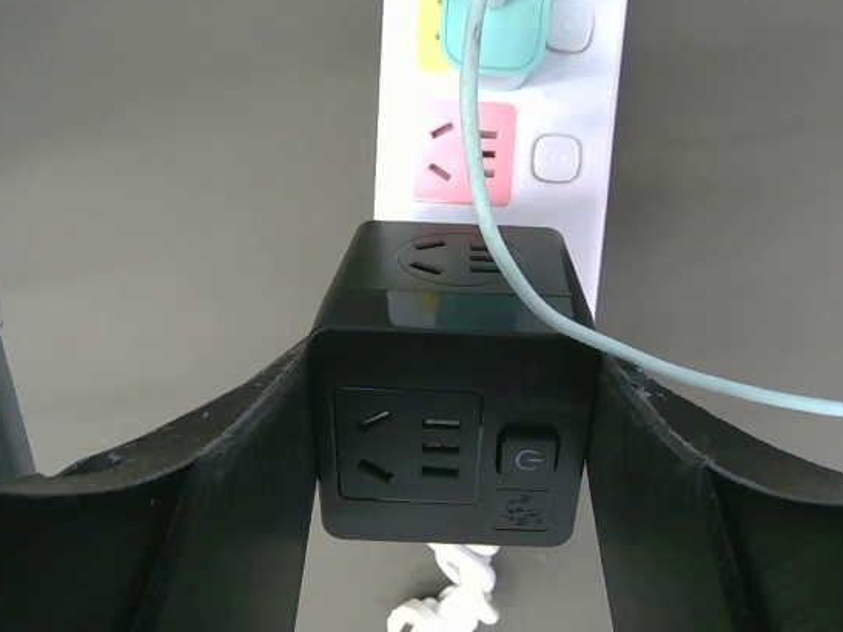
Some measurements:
1. Suppose a lens blur is added that grows stronger with distance from the camera. Which of the white power strip or the black plug adapter at (452,404) would be more blurred?
the white power strip
2. Turn the image a quarter turn counterclockwise. Which of the teal adapter at (513,34) or the black plug adapter at (452,404) would then be further right?
the black plug adapter
